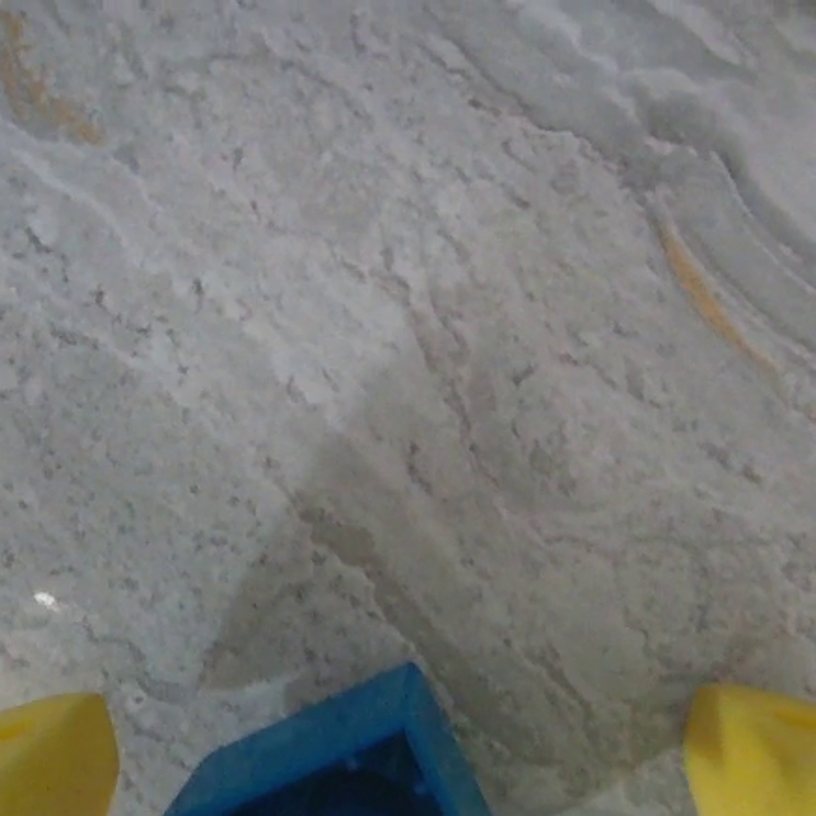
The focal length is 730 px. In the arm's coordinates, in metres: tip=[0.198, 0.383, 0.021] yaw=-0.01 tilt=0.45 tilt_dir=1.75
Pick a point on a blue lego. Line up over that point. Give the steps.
Blue lego: pixel (350, 798)
Spot straight below the gripper: (401, 724)
Gap right in the image ~ -0.004 m
Gap up in the image ~ -0.003 m
Image right, in the arm's axes = (cos(yaw), sin(yaw)) = (cos(-0.01), sin(-0.01)) = (1.000, -0.010)
Image up, in the arm's axes = (-sin(yaw), cos(yaw)) = (0.010, 1.000)
Move = gap right * image right + gap up * image up = -0.004 * (1.000, -0.010) + (-0.003) * (0.010, 1.000) = (-0.004, -0.003) m
Goal = tip + move = (0.198, 0.383) + (-0.004, -0.003) = (0.194, 0.380) m
Length of the move = sqrt((-0.004)**2 + (-0.003)**2) = 0.005 m
Already lined up (within 0.02 m)? 0.005 < 0.02, so yes
